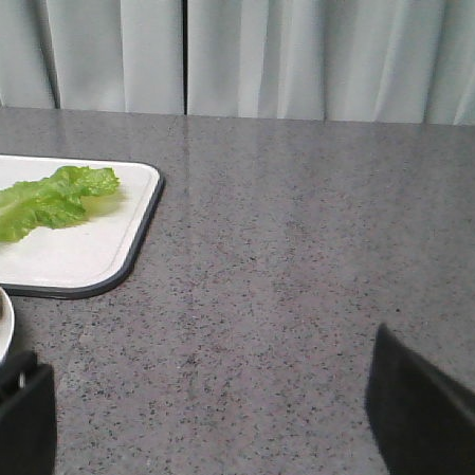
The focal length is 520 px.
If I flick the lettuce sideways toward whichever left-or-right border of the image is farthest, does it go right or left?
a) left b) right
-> b
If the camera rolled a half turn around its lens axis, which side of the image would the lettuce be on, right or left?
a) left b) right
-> b
